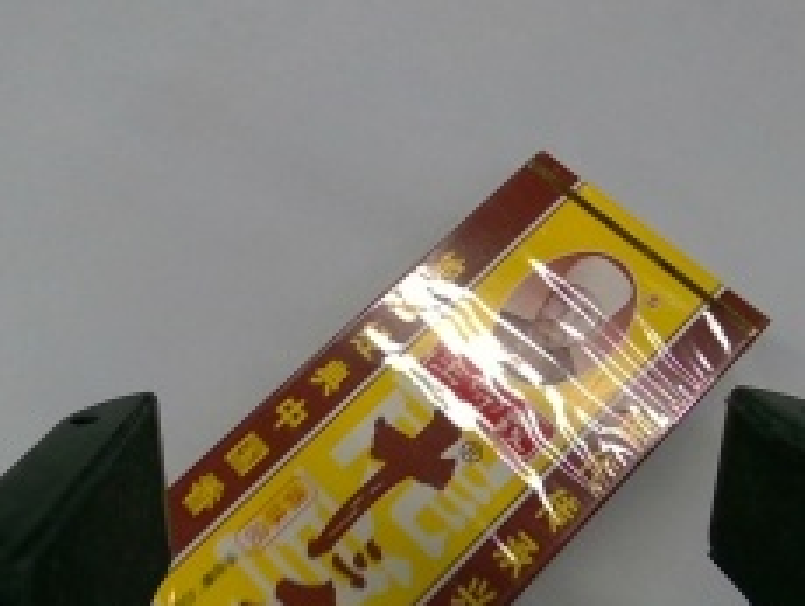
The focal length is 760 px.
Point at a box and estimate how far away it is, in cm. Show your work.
Location: (386, 502)
Edge pixels: (325, 347), (547, 561)
Span in the image = √((547 - 325)² + (561 - 347)²) = 308 px
True span ≈ 5.9 cm
Depth = focal length × true span / span in the image = 760 × 5.9 / 308 = 14.6 cm
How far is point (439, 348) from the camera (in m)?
0.15
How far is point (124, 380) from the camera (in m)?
0.18
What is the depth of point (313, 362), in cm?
15.4
